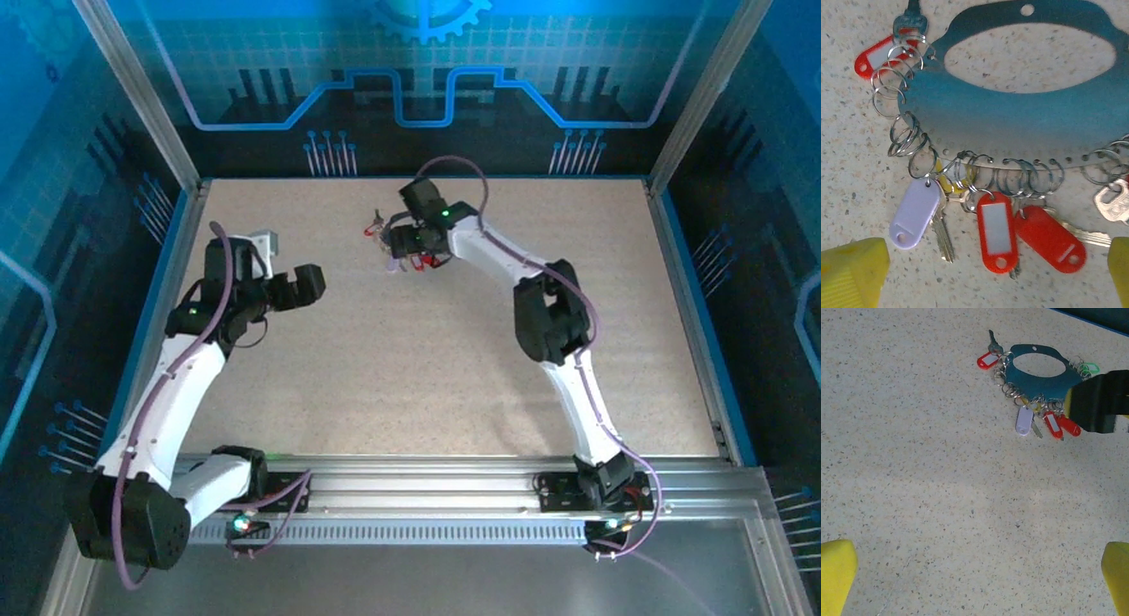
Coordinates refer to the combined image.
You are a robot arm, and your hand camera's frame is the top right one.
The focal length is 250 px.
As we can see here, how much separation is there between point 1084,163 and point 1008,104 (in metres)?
0.061

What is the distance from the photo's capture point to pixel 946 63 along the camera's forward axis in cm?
17.6

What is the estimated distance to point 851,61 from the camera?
0.620ft

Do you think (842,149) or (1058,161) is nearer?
(1058,161)

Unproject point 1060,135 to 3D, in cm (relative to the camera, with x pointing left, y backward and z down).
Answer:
(-5.4, -15.6, -1.2)

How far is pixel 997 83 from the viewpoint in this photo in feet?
0.555

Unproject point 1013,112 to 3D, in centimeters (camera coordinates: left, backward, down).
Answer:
(-2.5, -16.3, -2.7)

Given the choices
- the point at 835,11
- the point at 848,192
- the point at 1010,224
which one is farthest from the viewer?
the point at 835,11

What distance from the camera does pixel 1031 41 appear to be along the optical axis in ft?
0.553

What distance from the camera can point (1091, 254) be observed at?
14.5 cm

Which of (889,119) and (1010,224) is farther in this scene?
(889,119)

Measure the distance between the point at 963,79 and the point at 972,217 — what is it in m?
0.092

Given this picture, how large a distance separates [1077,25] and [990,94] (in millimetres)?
75

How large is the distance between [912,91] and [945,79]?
0.079 ft

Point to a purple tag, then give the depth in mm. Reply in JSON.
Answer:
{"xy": [915, 213], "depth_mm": 164}

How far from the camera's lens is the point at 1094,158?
0.491 feet

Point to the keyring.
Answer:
[1044, 109]

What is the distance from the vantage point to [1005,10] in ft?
0.572

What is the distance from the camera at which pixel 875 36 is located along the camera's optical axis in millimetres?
189
